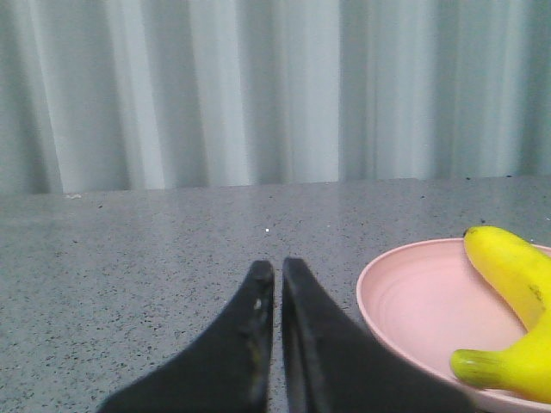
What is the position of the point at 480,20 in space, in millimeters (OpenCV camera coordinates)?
(306, -253, 641)

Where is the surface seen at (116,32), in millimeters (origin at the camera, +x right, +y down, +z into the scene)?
(-251, -247, 673)

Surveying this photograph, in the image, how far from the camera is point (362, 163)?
2.363 ft

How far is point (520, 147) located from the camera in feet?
2.214

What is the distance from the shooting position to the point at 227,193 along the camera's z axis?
2.247 feet

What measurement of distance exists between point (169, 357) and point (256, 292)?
0.767 feet

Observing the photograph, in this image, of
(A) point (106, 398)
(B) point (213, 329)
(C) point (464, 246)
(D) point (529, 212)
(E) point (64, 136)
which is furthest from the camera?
(E) point (64, 136)

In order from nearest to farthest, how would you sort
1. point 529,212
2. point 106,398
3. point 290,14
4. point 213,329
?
1. point 213,329
2. point 106,398
3. point 529,212
4. point 290,14

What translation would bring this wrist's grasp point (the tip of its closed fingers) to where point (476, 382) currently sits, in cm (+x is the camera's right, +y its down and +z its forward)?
(9.8, 6.1, 9.3)

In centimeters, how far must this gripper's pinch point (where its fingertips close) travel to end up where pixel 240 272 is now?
30.0

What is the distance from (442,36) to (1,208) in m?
0.719

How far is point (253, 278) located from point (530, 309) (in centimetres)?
24.3

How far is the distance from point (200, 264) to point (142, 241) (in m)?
0.106

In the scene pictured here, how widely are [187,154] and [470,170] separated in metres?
0.474

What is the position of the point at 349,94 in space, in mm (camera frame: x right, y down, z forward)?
(118, -152, 678)

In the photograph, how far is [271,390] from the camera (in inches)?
10.30

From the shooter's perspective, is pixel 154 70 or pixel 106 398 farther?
pixel 154 70

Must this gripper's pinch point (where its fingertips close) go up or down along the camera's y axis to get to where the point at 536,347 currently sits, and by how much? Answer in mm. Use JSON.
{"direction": "down", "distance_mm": 47}

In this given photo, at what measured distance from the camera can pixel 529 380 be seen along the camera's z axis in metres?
0.207

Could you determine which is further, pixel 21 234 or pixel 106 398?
pixel 21 234

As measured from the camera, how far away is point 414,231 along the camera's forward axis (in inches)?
19.21

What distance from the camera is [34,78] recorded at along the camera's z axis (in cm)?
69.5

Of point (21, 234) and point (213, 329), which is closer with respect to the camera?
point (213, 329)

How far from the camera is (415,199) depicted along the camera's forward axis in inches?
23.71

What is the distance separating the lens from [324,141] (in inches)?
27.55

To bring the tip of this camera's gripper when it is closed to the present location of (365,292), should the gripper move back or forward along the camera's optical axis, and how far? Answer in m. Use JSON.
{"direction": "forward", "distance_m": 0.202}

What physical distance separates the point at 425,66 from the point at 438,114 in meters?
0.078
